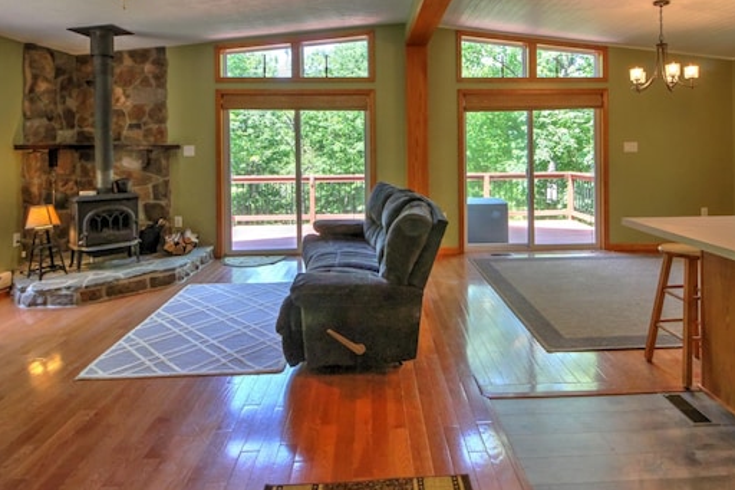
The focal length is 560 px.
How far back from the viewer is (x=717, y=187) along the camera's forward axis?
7.02m

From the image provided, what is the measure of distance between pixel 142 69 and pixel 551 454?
20.1ft

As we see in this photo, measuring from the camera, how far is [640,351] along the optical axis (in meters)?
3.33

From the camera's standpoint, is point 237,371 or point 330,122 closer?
point 237,371

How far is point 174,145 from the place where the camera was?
21.6ft

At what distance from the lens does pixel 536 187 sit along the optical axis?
7.10 metres

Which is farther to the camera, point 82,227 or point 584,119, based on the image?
point 584,119

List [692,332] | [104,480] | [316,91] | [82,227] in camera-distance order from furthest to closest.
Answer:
[316,91] → [82,227] → [692,332] → [104,480]

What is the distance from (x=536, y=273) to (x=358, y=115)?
289 centimetres

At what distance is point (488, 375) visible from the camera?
3.04 metres

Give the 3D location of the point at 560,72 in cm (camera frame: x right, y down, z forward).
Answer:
(243, -217, 691)

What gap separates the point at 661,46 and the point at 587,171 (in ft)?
7.85

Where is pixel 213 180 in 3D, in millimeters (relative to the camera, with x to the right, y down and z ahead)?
(-1842, -777, 6772)

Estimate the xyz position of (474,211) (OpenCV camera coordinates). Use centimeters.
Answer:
(137, -42, 712)

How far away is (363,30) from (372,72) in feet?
1.66

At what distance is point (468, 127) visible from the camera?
22.8 ft

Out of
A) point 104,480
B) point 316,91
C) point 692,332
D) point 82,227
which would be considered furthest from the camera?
point 316,91

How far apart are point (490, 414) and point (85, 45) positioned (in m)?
5.53

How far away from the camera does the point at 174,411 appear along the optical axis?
106 inches

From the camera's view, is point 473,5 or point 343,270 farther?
point 473,5

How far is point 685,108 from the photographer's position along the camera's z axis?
690cm

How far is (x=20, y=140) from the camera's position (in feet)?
18.1

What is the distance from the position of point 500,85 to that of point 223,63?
338 centimetres
